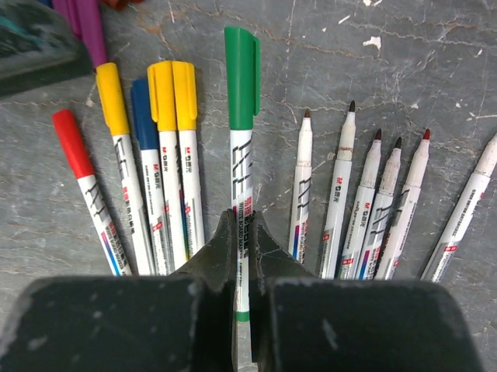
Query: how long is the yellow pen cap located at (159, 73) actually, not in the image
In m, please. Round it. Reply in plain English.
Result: About 0.04 m, I think.
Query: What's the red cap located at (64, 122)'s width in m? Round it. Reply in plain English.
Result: The red cap located at (64, 122): about 0.01 m.
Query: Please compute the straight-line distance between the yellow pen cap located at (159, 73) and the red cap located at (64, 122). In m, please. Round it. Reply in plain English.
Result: Just about 0.06 m.
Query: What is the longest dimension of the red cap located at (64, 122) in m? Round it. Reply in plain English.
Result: 0.04 m end to end.
